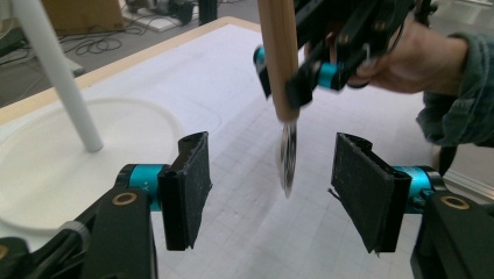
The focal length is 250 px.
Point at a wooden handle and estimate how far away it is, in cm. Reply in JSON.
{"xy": [273, 24], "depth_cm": 12.7}
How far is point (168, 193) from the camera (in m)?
0.072
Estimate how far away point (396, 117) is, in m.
0.411
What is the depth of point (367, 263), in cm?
23.7
